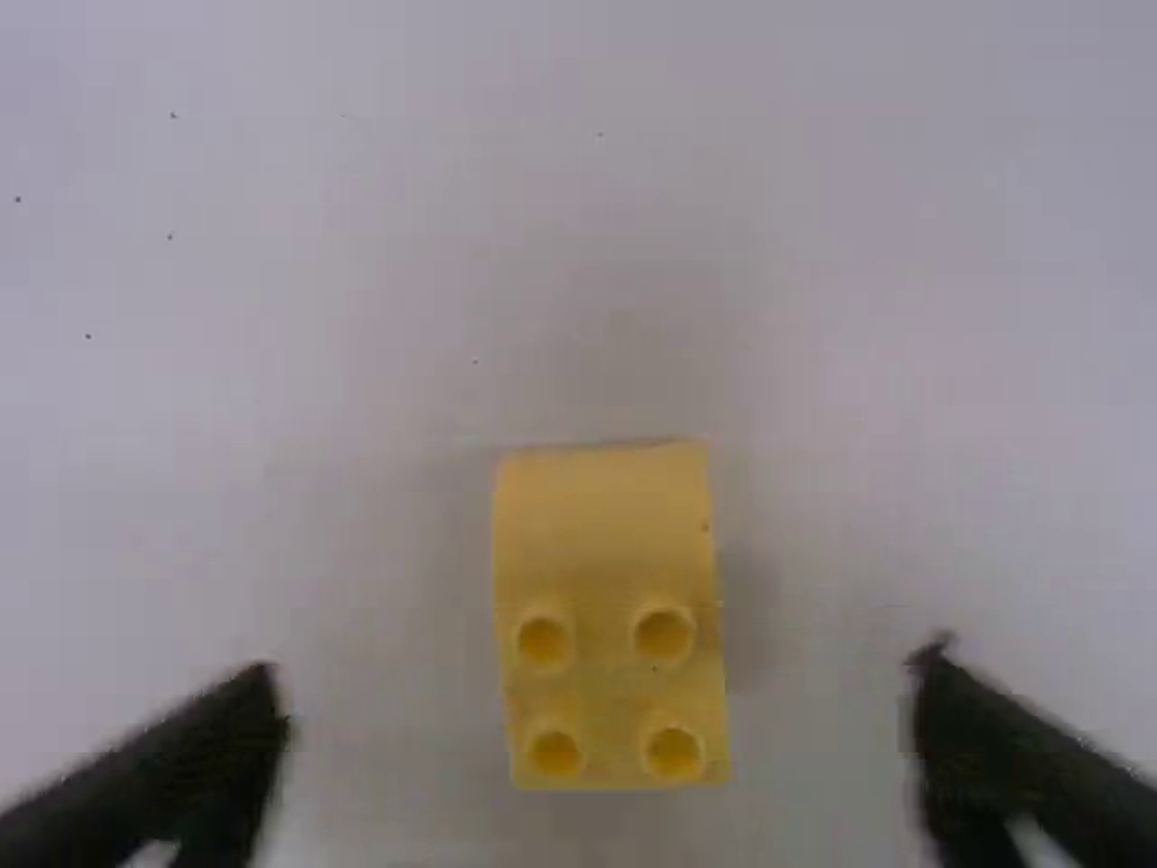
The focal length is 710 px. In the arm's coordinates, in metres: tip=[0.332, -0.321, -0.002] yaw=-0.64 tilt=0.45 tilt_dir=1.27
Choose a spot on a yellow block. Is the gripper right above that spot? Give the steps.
Yellow block: pixel (604, 552)
Where the gripper would land: (598, 695)
Gap right in the image ≈ 0.001 m
Gap up in the image ≈ 0.019 m
Image right, in the arm's axes = (cos(yaw), sin(yaw)) = (cos(-0.64), sin(-0.64)) = (0.802, -0.597)
Image up, in the arm's axes = (-sin(yaw), cos(yaw)) = (0.597, 0.802)
Move = gap right * image right + gap up * image up = 0.001 * (0.802, -0.597) + 0.019 * (0.597, 0.802) = (0.012, 0.015) m
Goal = tip + move = (0.332, -0.321) + (0.012, 0.015) = (0.344, -0.306) m
Distance to move = sqrt(0.012^2 + 0.015^2) = 0.019 m
Lined up (within 0.02 m)? 0.019 < 0.02, so yes
